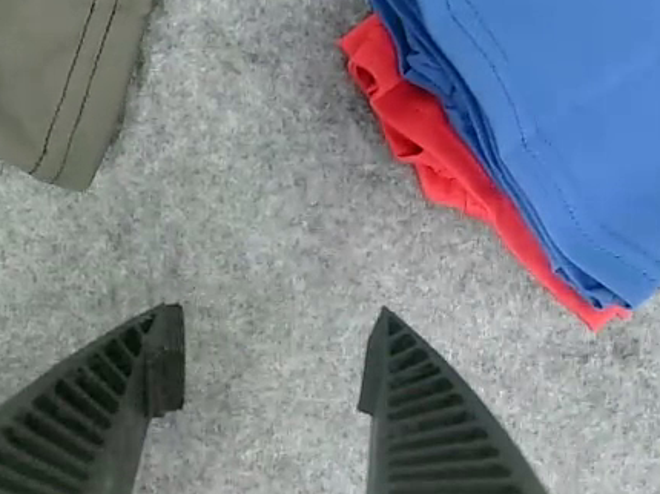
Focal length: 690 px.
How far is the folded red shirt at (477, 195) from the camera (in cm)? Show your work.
Real size ≈ 13.9 cm
Edge pixels: (342, 37), (591, 329)
Apparent size = √((591 - 342)² + (329 - 37)²) = 384 px
Depth = focal length · real size / apparent size = 690 · 13.9 / 384 = 25.0 cm
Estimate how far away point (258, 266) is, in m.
0.242
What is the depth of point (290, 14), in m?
0.239
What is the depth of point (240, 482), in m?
0.250
